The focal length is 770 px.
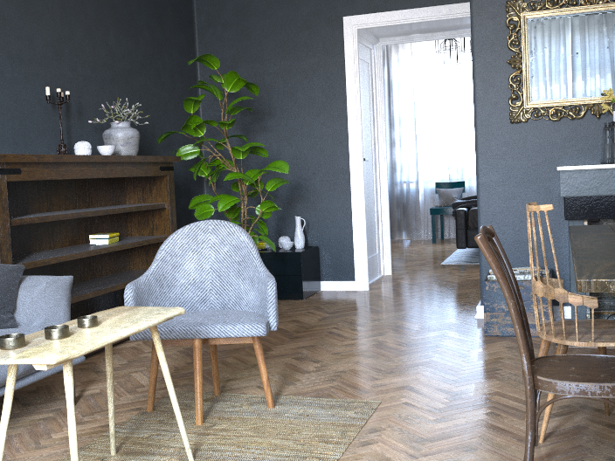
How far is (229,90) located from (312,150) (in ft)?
4.04

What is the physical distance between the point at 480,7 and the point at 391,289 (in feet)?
8.20

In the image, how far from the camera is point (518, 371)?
3747 mm

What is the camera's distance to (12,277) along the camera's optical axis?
11.0 feet

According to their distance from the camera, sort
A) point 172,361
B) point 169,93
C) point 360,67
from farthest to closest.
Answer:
point 360,67, point 169,93, point 172,361

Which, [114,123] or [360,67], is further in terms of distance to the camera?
[360,67]

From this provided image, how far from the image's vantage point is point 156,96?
20.1 ft

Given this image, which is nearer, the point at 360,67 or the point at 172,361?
the point at 172,361

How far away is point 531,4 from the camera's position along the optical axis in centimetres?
483

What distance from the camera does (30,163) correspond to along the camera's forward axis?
3.99m

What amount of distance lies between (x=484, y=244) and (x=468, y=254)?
6.74 meters

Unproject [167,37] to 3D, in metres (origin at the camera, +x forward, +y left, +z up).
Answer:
(6.32, 1.15, 1.58)

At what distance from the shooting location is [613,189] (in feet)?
13.9

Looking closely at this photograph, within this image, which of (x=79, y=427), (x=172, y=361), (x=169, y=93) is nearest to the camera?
(x=79, y=427)

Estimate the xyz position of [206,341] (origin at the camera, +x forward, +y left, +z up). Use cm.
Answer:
(333, 43, -48)

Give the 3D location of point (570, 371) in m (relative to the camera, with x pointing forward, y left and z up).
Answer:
(2.23, -0.75, -0.40)

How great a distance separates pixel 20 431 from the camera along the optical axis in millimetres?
3189

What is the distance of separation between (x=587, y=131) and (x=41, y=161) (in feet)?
10.6

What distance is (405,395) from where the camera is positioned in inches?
135

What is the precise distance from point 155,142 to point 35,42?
60.5 inches

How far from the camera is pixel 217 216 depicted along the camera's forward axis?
6.89 metres

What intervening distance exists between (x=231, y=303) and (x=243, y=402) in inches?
17.3

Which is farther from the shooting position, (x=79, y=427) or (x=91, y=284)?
(x=91, y=284)
